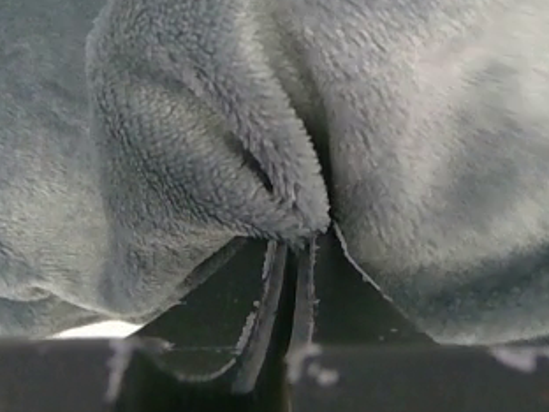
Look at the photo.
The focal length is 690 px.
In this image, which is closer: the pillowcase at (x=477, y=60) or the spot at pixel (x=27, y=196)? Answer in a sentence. It's the pillowcase at (x=477, y=60).
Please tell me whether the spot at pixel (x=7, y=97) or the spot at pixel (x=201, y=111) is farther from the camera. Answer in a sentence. The spot at pixel (x=7, y=97) sits farther back.
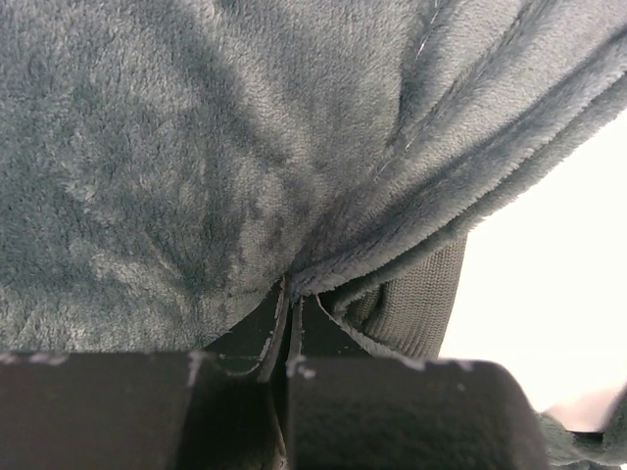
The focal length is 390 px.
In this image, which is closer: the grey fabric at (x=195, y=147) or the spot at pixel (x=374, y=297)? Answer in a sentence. It's the grey fabric at (x=195, y=147).
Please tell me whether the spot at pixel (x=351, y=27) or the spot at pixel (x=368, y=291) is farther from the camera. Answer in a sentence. The spot at pixel (x=368, y=291) sits farther back.
